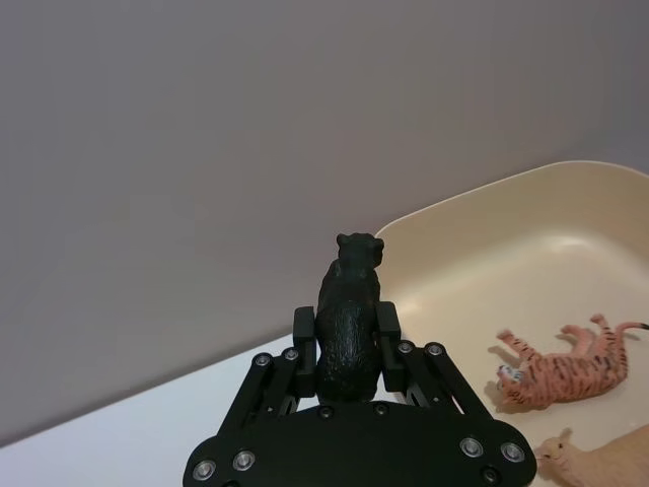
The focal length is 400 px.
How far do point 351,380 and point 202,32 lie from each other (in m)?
0.182

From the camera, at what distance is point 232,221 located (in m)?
0.278

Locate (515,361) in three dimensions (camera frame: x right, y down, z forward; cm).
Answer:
(14.4, 8.7, 29.7)

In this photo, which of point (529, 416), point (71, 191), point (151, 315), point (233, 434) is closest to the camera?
point (233, 434)

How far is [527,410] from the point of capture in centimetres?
27.5

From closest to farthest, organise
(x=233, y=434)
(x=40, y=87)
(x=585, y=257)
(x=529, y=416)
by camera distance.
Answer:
(x=233, y=434) < (x=40, y=87) < (x=529, y=416) < (x=585, y=257)

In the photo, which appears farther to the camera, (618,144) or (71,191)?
(618,144)

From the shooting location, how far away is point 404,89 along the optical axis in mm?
263

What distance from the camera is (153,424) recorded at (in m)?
0.308

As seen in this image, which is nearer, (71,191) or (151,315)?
(71,191)

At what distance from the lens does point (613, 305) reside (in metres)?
0.327

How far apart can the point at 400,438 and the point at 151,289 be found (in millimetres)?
230

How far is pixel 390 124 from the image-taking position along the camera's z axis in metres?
0.276

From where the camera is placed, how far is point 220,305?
325 millimetres

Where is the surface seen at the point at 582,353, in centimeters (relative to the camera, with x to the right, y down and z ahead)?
(19.2, 8.0, 29.3)

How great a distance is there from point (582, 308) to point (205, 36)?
340 millimetres

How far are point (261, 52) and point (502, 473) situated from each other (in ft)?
0.711

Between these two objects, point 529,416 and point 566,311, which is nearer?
point 529,416

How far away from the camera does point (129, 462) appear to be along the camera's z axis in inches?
11.42

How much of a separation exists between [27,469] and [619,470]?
398mm

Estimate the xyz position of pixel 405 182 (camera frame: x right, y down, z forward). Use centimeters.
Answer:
(6.4, -5.0, 31.4)

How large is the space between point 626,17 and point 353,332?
32.4 cm

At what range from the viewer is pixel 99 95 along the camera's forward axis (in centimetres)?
20.2
